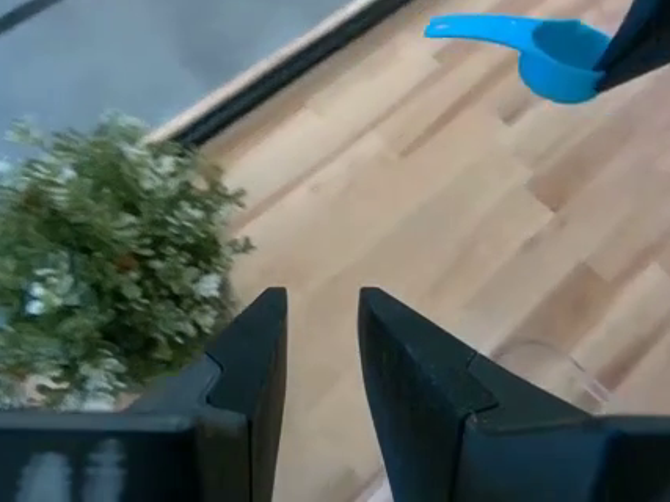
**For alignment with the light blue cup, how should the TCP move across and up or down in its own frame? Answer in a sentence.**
In its own frame, the gripper should go toward the light blue cup by 7.3 in right and 2.0 in up.

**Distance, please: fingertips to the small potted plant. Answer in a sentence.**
The small potted plant sits 6.5 in from the gripper's fingertips.

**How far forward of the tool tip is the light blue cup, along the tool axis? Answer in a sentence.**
Along the gripper's pointing direction, the light blue cup lies ahead of the fingertips by 11.1 in.

